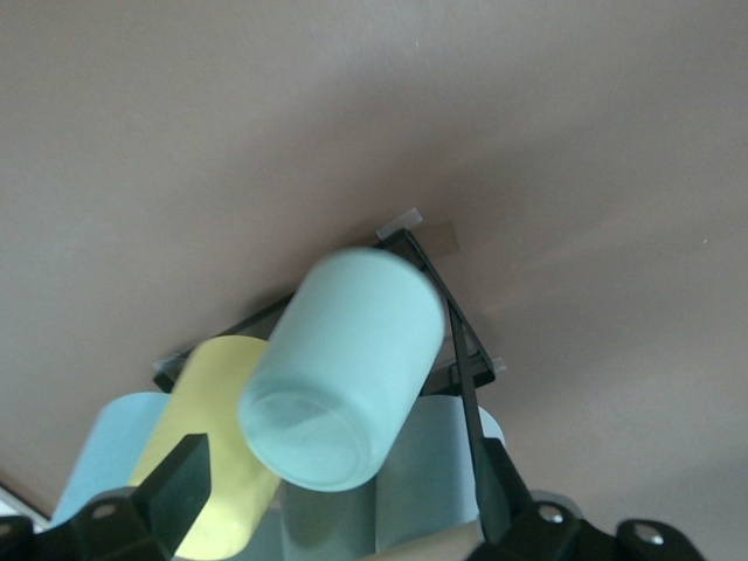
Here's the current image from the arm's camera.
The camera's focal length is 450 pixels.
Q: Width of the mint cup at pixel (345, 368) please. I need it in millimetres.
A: 65 mm
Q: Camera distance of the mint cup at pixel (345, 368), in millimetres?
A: 167 mm
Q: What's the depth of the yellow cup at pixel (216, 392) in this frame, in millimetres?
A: 207 mm
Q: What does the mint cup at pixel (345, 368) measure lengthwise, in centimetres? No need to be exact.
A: 11 cm
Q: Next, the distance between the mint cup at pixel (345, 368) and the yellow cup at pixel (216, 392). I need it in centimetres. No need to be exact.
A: 8 cm
